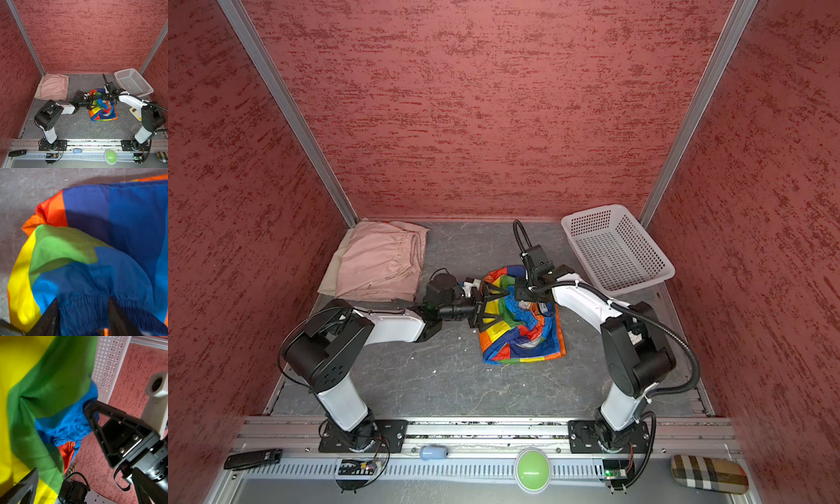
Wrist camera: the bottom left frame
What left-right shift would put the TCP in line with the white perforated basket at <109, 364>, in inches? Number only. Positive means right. +3.3
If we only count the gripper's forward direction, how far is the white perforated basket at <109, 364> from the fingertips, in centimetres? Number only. 29.5
